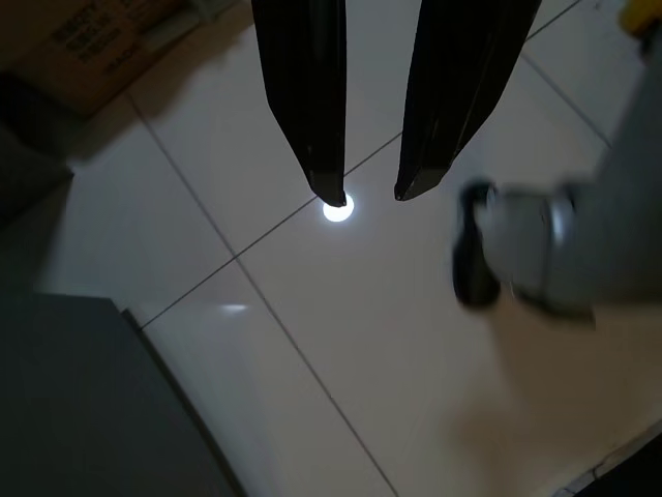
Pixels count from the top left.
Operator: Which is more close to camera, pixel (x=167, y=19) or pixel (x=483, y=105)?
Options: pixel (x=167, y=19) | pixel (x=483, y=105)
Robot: pixel (x=483, y=105)
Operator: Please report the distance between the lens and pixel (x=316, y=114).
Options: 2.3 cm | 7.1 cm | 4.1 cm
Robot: 7.1 cm
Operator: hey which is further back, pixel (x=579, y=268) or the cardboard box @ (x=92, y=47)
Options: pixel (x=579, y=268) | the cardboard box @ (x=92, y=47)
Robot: the cardboard box @ (x=92, y=47)
